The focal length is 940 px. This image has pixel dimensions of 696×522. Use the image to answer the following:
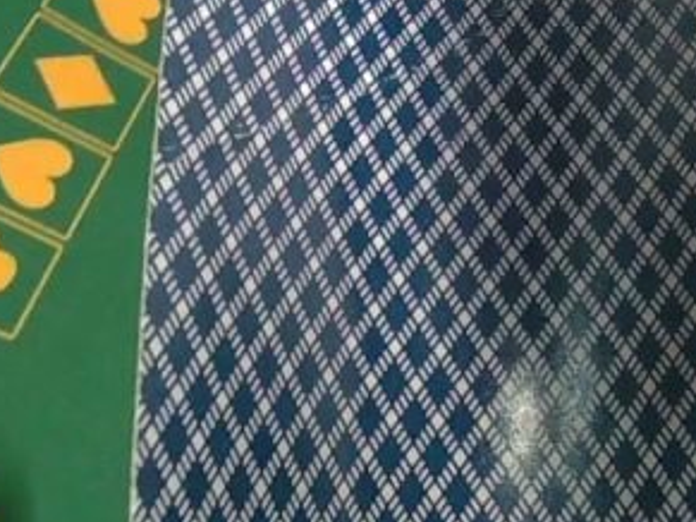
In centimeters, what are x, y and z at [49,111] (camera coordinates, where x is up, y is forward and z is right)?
(6.3, 41.6, -12.4)

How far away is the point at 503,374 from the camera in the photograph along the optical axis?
73 millimetres

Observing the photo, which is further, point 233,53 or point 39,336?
point 39,336

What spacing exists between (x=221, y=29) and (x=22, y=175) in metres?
0.349

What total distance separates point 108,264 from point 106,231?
0.015 meters

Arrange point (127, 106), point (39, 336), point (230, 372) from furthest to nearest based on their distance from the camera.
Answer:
1. point (127, 106)
2. point (39, 336)
3. point (230, 372)

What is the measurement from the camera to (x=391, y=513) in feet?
0.227

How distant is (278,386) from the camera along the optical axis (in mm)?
70

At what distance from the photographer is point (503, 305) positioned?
0.242ft

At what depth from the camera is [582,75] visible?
83mm

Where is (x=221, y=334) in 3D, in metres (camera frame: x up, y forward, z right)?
(-0.005, 0.070, -0.009)

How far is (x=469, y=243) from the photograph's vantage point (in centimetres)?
7.5

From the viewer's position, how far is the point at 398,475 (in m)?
0.070

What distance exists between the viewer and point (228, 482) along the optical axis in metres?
0.068

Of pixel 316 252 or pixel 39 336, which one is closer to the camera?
pixel 316 252

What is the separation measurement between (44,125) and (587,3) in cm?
36.0

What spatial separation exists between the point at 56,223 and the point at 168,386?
1.154 ft

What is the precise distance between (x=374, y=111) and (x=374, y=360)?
0.067 feet

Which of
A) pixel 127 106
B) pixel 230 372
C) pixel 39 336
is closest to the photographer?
pixel 230 372

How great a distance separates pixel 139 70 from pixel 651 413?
0.397m

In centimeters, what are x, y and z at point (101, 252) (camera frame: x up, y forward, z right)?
(0.4, 40.8, -10.0)

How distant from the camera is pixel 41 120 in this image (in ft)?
1.356
